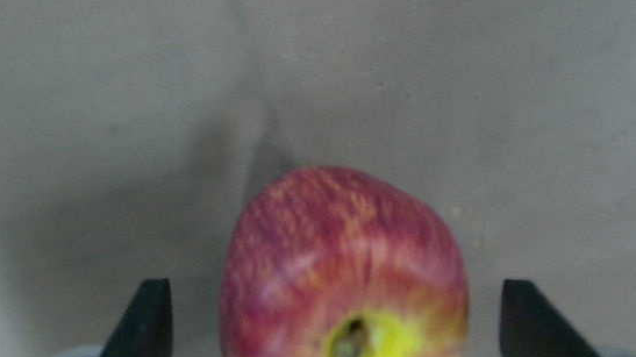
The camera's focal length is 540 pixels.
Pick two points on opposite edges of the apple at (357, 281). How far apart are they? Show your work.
Real size ~ 6.4 cm
Endpoints: (222, 281), (466, 281)
Size in pixels = 466 - 222 = 244 px
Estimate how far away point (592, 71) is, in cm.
19.1
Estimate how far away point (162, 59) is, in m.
0.184
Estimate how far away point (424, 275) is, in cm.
13.2
